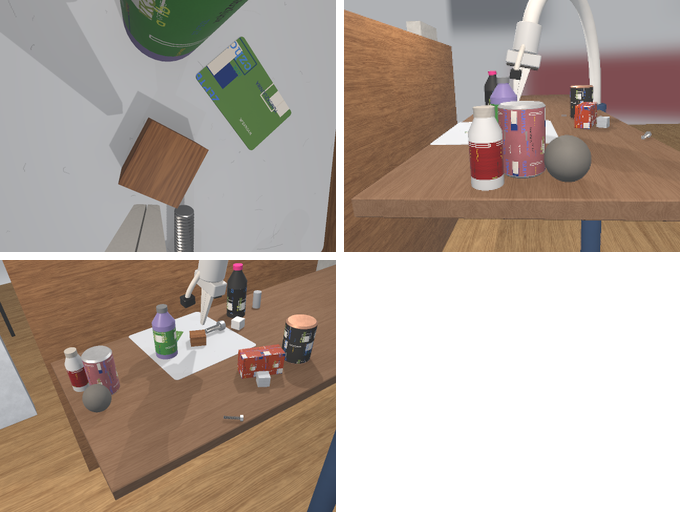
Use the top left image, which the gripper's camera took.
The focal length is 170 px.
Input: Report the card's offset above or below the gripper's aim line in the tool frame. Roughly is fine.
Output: 5 centimetres up relative to the gripper axis.
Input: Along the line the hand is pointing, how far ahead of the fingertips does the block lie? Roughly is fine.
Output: The block is 4 centimetres ahead.
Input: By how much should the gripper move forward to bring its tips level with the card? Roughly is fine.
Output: Around 8 centimetres forward.
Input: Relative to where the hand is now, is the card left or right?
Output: That's right.
